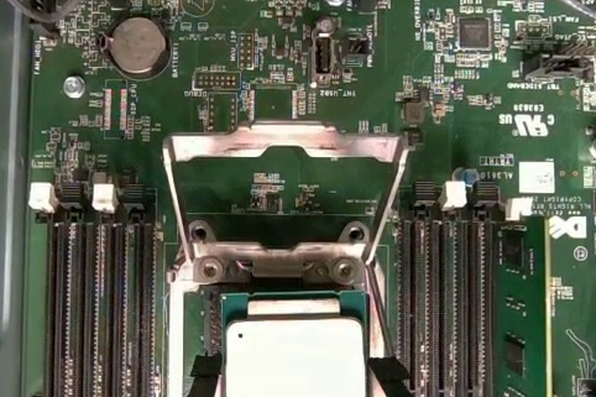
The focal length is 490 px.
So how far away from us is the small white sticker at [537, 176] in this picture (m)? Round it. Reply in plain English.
From the viewpoint of this photo, the small white sticker at [537, 176] is 0.18 m away.
